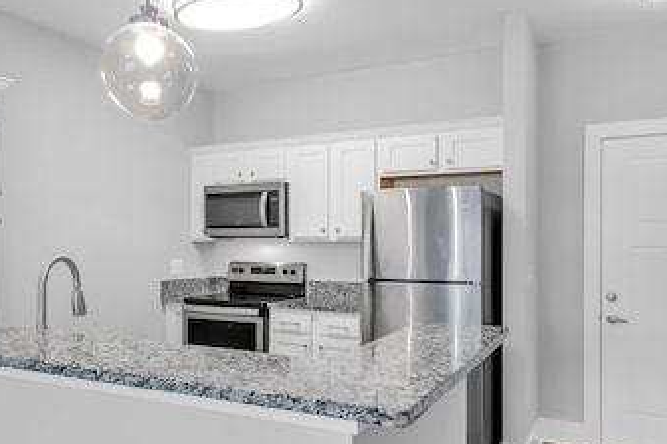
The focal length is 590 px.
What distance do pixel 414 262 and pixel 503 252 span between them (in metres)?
0.55

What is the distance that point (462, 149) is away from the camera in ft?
12.8

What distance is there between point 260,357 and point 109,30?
9.93ft

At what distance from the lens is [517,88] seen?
11.6 feet

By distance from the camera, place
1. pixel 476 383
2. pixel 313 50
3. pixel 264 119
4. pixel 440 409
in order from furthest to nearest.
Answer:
pixel 264 119 → pixel 313 50 → pixel 476 383 → pixel 440 409

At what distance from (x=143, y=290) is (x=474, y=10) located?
2.93 m

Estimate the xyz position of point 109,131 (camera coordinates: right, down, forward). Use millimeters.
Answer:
(-1547, -618, 4061)

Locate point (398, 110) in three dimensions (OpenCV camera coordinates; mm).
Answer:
(489, -838, 4478)

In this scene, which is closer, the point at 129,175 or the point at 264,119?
the point at 129,175

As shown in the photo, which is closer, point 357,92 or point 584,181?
point 584,181

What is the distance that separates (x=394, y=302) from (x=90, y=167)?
7.17 feet

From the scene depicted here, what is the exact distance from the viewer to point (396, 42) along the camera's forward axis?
401 centimetres

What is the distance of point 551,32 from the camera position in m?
3.85

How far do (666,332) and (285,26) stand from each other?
9.93 feet

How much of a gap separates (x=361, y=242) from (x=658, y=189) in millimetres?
1880

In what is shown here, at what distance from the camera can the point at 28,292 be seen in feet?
11.3

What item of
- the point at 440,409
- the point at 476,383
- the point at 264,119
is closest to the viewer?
the point at 440,409

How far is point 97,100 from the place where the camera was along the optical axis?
13.1ft

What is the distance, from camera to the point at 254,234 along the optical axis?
177 inches

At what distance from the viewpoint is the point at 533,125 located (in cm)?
382

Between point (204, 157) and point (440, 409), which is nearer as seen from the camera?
point (440, 409)

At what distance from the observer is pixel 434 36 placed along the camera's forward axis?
3.90m

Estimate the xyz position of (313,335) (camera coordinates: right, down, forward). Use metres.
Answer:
(-0.14, 0.80, 4.08)
